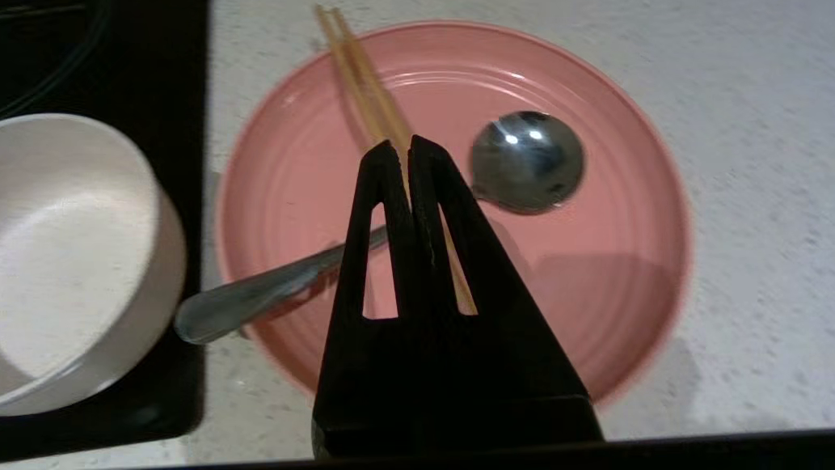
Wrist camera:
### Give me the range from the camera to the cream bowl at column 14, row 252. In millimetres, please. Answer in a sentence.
The cream bowl at column 14, row 252 has a depth from the camera of 245 millimetres.

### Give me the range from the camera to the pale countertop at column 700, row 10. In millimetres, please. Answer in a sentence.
The pale countertop at column 700, row 10 has a depth from the camera of 312 millimetres.

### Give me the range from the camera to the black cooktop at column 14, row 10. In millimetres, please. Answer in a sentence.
The black cooktop at column 14, row 10 has a depth from the camera of 341 millimetres.

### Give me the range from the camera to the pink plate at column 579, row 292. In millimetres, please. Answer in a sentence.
The pink plate at column 579, row 292 has a depth from the camera of 219 millimetres.

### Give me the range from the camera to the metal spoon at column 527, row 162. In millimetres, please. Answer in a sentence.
The metal spoon at column 527, row 162 has a depth from the camera of 243 millimetres.

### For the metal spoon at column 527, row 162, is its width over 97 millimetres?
No

